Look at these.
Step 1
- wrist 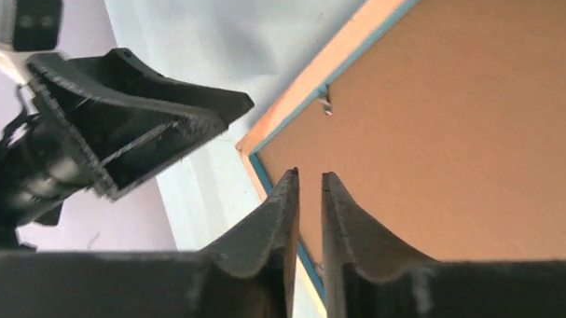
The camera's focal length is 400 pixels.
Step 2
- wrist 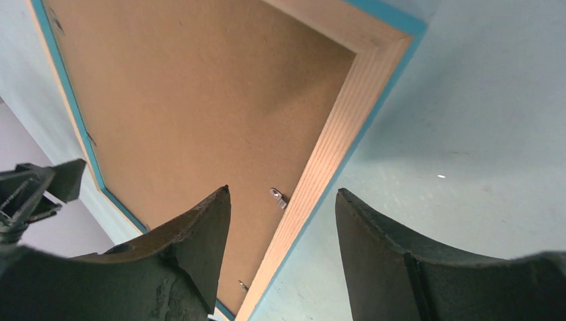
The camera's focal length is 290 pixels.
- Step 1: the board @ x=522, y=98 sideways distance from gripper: right by 9.0 cm
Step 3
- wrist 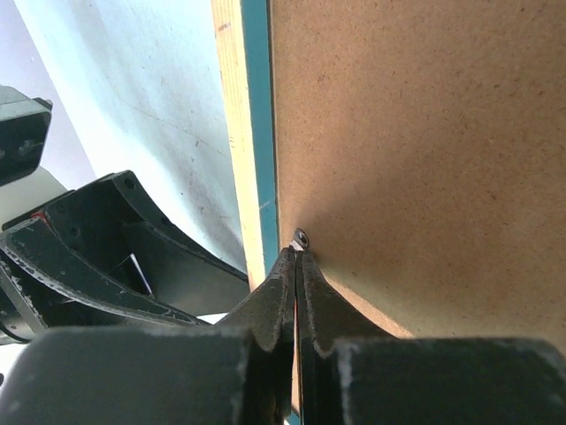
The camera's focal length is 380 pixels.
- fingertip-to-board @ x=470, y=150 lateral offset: right by 3.6 cm
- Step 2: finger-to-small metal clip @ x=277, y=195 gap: 5.6 cm
